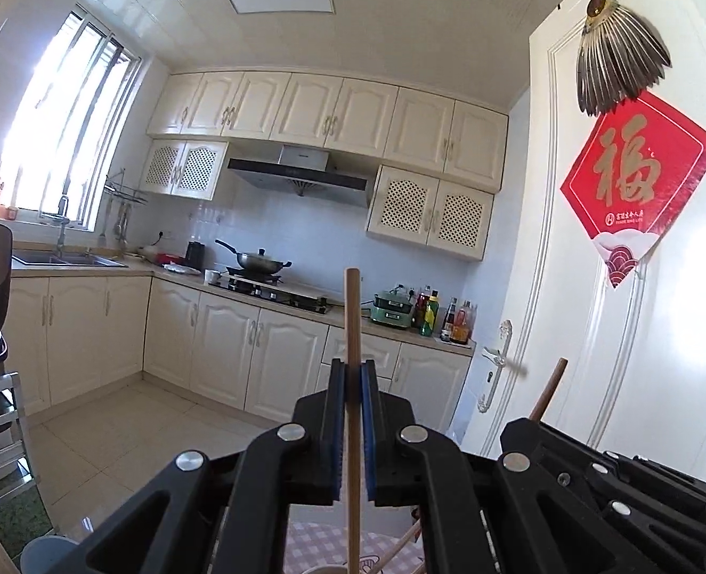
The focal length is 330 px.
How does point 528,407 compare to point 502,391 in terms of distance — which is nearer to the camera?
point 528,407

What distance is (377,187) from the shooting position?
196.1 centimetres

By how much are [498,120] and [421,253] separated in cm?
106.3

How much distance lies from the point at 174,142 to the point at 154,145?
207 mm

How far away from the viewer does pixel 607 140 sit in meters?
0.455

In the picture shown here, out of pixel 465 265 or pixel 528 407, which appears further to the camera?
pixel 465 265

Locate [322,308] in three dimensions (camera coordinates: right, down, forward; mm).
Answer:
(-188, 129, 2003)

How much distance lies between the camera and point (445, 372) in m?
1.711

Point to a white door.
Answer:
(670, 332)

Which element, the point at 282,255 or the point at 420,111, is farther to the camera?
the point at 282,255

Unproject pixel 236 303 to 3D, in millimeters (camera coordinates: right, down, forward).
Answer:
(-661, 93, 1788)

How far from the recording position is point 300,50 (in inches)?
64.65

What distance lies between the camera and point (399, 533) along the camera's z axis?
1118 millimetres

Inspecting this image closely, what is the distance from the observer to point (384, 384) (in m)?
1.746

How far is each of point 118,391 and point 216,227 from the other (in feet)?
4.555

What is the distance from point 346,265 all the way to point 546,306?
1.709m

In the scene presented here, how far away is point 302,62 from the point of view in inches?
70.29

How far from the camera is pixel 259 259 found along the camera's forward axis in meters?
2.003
